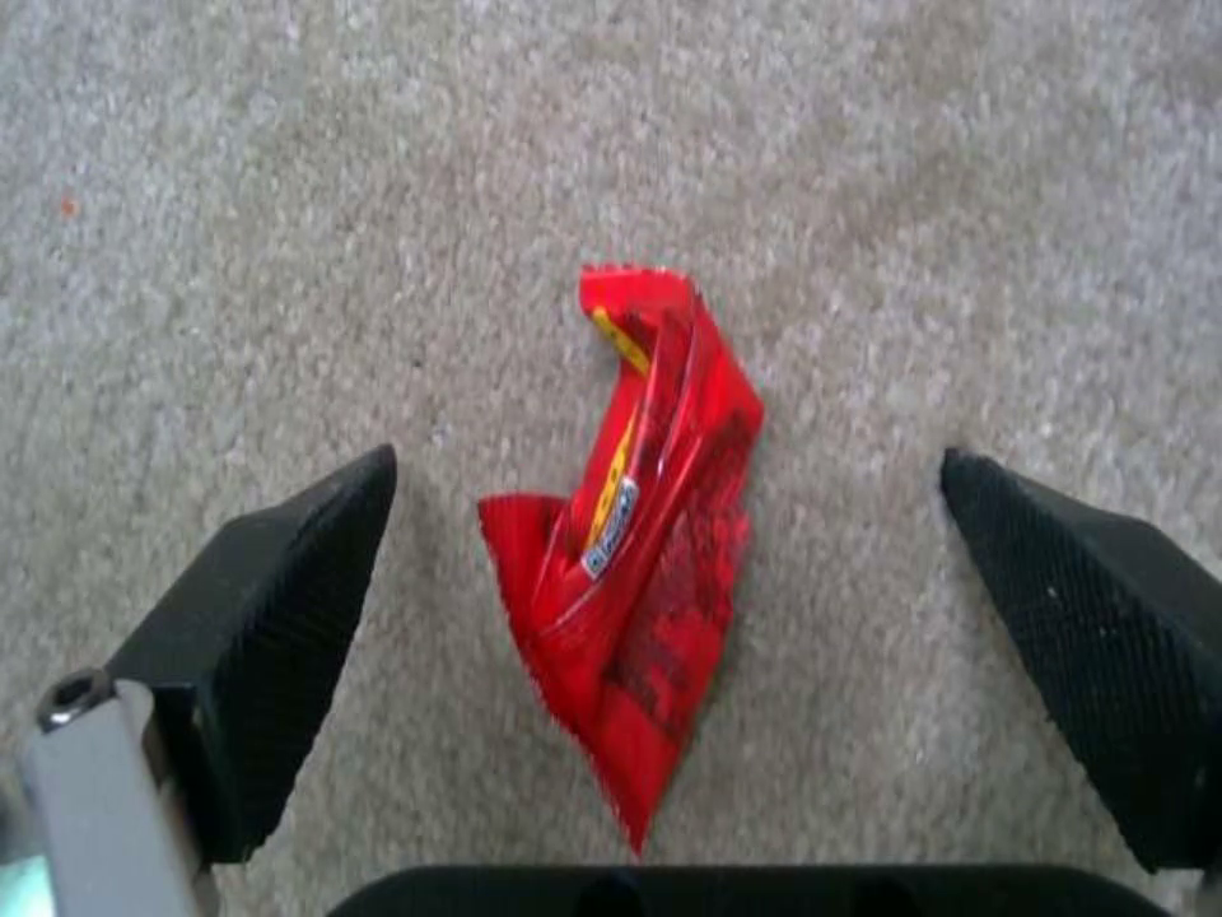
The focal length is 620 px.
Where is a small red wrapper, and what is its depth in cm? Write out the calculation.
Pixel: (618, 571)
Opposite edges: (487, 496), (731, 591)
Size in pixels = √((731 - 487)² + (591 - 496)²) = 262 px
Physical size ≈ 4.7 cm
Depth = focal length × physical size / size in pixels = 620 × 4.7 / 262 = 11.1 cm
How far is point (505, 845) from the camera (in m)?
0.12
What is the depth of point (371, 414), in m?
0.14
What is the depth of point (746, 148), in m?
0.14
